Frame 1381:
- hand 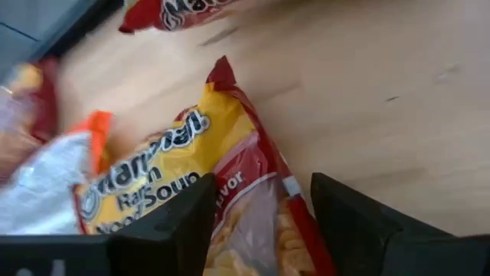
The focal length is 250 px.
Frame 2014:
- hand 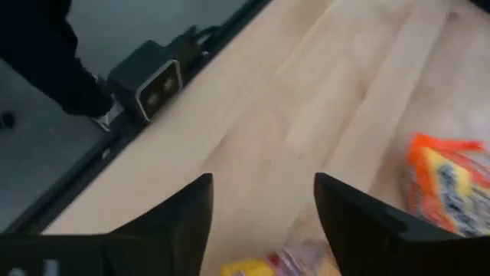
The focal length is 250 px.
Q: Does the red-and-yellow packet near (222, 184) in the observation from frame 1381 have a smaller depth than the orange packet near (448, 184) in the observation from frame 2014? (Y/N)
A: Y
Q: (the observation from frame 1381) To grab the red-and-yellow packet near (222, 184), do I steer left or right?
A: Left
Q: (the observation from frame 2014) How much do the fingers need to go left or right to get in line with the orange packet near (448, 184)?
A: 6.2 in to the right
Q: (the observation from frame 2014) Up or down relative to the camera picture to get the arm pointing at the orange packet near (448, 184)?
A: Down
